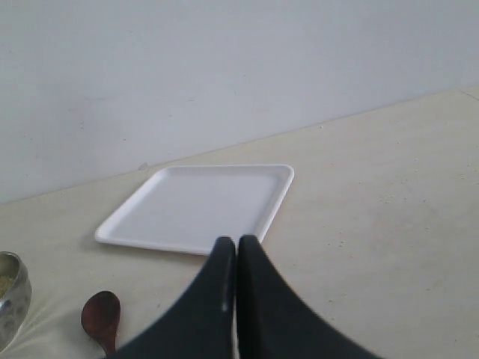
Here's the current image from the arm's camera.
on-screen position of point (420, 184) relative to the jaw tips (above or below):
Above.
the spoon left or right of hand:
Left.
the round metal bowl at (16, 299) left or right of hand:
Left.
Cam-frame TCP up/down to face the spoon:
Down.
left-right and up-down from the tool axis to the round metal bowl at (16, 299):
Left by 0.23m; down by 0.20m.
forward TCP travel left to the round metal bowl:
0.22m.
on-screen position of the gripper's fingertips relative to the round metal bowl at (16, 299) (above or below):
Above.
